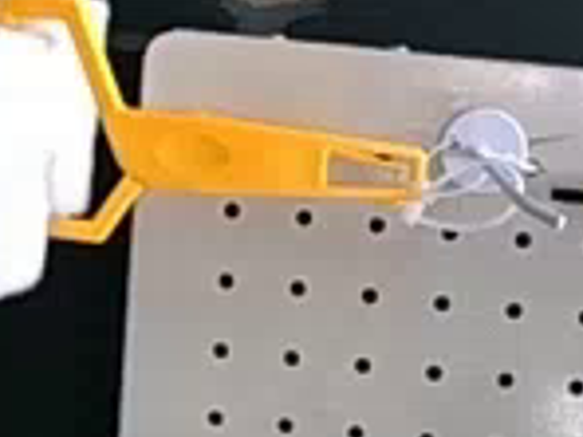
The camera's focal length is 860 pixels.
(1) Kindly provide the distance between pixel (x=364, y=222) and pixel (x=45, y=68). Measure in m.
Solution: 0.138
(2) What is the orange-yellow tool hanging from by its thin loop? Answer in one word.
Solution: Hook
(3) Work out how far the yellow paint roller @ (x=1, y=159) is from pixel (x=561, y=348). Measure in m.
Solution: 0.222
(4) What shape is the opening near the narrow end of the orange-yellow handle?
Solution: A long rectangle
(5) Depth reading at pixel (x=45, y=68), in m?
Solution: 0.259
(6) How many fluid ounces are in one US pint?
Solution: 16 fluid ounces
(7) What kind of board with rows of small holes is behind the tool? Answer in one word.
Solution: Pegboard
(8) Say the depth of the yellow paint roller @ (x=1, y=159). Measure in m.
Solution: 0.252
